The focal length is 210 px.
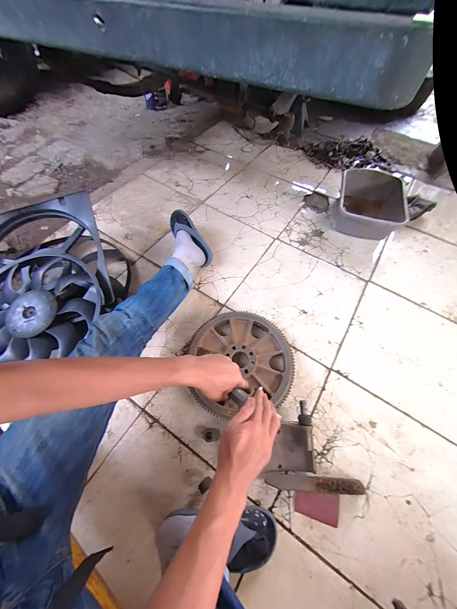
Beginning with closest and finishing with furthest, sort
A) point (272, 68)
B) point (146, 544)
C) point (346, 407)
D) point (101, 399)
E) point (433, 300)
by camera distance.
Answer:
point (101, 399)
point (272, 68)
point (146, 544)
point (346, 407)
point (433, 300)

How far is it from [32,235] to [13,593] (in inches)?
41.80

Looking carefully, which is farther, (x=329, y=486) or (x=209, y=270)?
(x=209, y=270)

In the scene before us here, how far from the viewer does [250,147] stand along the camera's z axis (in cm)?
127.2

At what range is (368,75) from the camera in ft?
1.271

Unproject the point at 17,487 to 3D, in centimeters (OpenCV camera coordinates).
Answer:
(-30.3, 26.3, 30.5)

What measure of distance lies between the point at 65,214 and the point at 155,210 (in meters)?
0.370

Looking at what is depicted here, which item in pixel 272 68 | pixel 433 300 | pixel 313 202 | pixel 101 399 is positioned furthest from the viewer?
pixel 313 202

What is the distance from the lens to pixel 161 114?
146.5 centimetres

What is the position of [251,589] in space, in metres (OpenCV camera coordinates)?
(0.049, 0.604, 0.450)

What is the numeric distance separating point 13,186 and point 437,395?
1.878 m

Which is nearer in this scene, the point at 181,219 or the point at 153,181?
the point at 181,219

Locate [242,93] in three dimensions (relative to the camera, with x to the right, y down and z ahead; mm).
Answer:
(38, -569, 573)

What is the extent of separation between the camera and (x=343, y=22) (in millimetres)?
360

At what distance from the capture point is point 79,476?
35.3cm

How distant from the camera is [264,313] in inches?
30.01

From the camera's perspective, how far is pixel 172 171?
1.156m

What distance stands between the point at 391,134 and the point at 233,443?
186.3cm

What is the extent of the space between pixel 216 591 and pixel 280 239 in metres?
0.962

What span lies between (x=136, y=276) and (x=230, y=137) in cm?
107.2

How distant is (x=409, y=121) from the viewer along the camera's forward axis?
138.3 centimetres

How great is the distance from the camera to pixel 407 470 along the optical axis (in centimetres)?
55.0

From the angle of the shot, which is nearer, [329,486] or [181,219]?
[329,486]
